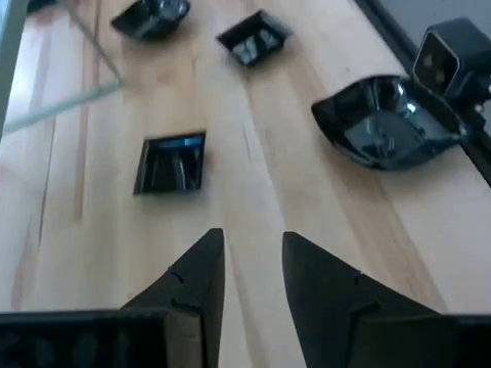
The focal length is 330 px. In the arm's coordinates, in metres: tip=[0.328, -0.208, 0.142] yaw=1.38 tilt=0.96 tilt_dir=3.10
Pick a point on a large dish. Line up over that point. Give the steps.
Large dish: pixel (387, 123)
Going straight down, the gripper lands at: (283, 328)
Gap right in the picture ≈ 0.095 m
Gap up in the picture ≈ 0.137 m
Picture right, in the arm's axes = (cos(yaw), sin(yaw)) = (cos(1.38), sin(1.38)) = (0.190, 0.982)
Picture up, in the arm's axes = (-sin(yaw), cos(yaw)) = (-0.982, 0.190)
Move = gap right × picture right + gap up × picture up = 0.095 × (0.190, 0.982) + 0.137 × (-0.982, 0.190) = (-0.116, 0.119) m
New position = tip + move = (0.328, -0.208) + (-0.116, 0.119) = (0.212, -0.089) m
Length of the move = √((-0.116)² + 0.119²) = 0.166 m
Lined up before the move (within 0.02 m)? 0.166 ≥ 0.02, so no
